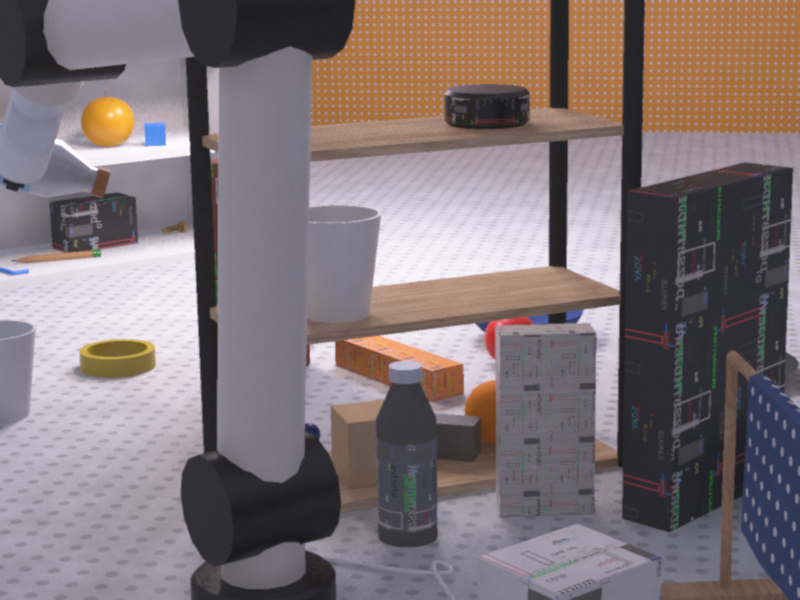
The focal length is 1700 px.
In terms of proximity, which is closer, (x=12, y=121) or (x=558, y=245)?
(x=12, y=121)

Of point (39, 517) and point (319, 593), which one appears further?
point (39, 517)

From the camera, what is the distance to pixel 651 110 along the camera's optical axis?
399.8cm

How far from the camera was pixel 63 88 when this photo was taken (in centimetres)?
157.0

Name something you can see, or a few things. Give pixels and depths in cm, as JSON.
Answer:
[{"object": "bottle", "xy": [406, 461], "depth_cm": 153.5}]

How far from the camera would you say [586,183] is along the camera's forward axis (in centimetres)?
336.0

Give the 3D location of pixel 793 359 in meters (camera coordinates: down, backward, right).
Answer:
(0.072, -2.068, 0.478)

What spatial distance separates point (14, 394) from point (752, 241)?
0.85m

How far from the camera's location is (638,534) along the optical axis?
5.173ft

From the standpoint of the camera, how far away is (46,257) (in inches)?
105.44

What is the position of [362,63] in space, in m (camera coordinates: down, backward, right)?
(-0.569, -4.096, -0.090)

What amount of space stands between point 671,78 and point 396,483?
260.3 centimetres

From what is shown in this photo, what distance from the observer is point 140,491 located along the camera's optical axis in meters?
1.71

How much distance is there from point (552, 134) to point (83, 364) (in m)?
0.76

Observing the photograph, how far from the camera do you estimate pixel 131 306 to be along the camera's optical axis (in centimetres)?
245.0

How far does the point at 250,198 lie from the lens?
4.217 ft

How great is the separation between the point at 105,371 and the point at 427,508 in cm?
67.8

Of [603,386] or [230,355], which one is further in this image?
[603,386]
